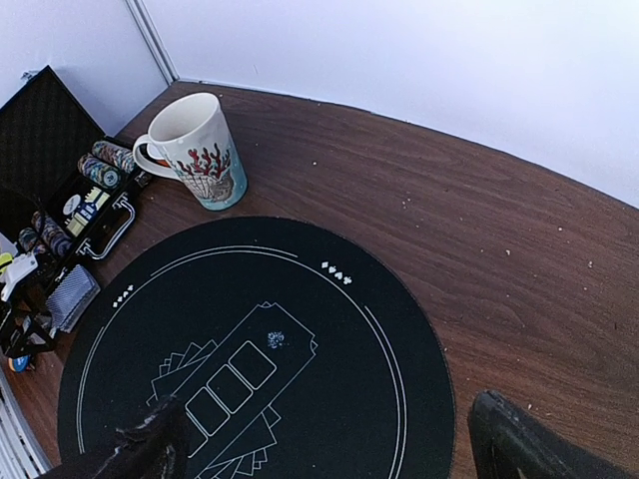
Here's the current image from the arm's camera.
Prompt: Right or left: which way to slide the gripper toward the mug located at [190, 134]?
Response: left

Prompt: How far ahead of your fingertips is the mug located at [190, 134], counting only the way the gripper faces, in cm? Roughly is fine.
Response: approx. 29 centimetres

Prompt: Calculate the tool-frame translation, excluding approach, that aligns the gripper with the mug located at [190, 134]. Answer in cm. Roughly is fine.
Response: 15 centimetres left; 6 centimetres up

